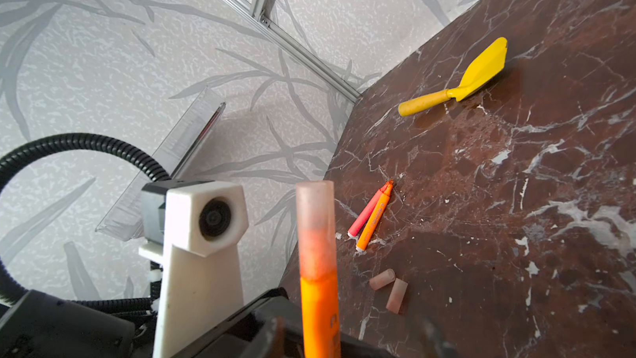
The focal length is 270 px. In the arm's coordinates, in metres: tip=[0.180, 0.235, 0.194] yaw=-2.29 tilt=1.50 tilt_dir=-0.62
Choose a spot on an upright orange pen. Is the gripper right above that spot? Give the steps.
Upright orange pen: at (319, 322)
Spot straight below the gripper: below the image
Gap right in the image: about -0.012 m
Gap up in the image: about 0.006 m
Image right, in the arm's axes = (cos(yaw), sin(yaw)) = (cos(-2.29), sin(-2.29)) = (-0.659, -0.752)
Image up, in the arm's axes = (-sin(yaw), cos(yaw)) = (0.752, -0.659)
Move = gap right * image right + gap up * image up = -0.012 * (-0.659, -0.752) + 0.006 * (0.752, -0.659) = (0.012, 0.005) m
Target = tip + move = (0.180, 0.235) + (0.012, 0.005) = (0.192, 0.240) m
Length of the move = sqrt(0.012^2 + 0.005^2) = 0.013 m
Lined up (within 0.02 m)? 0.013 < 0.02, so yes
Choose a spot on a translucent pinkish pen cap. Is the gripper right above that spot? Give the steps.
Translucent pinkish pen cap: at (315, 223)
Spot straight below the gripper: below the image
Gap right in the image: about 0.014 m
Gap up in the image: about 0.022 m
Image right, in the arm's axes = (cos(yaw), sin(yaw)) = (cos(-2.29), sin(-2.29)) = (-0.659, -0.752)
Image up, in the arm's axes = (-sin(yaw), cos(yaw)) = (0.752, -0.659)
Move = gap right * image right + gap up * image up = 0.014 * (-0.659, -0.752) + 0.022 * (0.752, -0.659) = (0.007, -0.025) m
Target = tip + move = (0.180, 0.235) + (0.007, -0.025) = (0.187, 0.210) m
Length of the move = sqrt(0.007^2 + (-0.025)^2) = 0.026 m
Lined up (within 0.02 m)? 0.026 >= 0.02, so no
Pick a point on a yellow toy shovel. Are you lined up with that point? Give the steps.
Yellow toy shovel: at (469, 79)
Spot straight below the gripper: below the image
Gap right in the image: about 0.100 m
Gap up in the image: about 0.365 m
Image right, in the arm's axes = (cos(yaw), sin(yaw)) = (cos(-2.29), sin(-2.29)) = (-0.659, -0.752)
Image up, in the arm's axes = (-sin(yaw), cos(yaw)) = (0.752, -0.659)
Move = gap right * image right + gap up * image up = 0.100 * (-0.659, -0.752) + 0.365 * (0.752, -0.659) = (0.209, -0.316) m
Target = tip + move = (0.180, 0.235) + (0.209, -0.316) = (0.389, -0.081) m
Length of the move = sqrt(0.209^2 + (-0.316)^2) = 0.379 m
Lined up (within 0.02 m)? 0.379 >= 0.02, so no
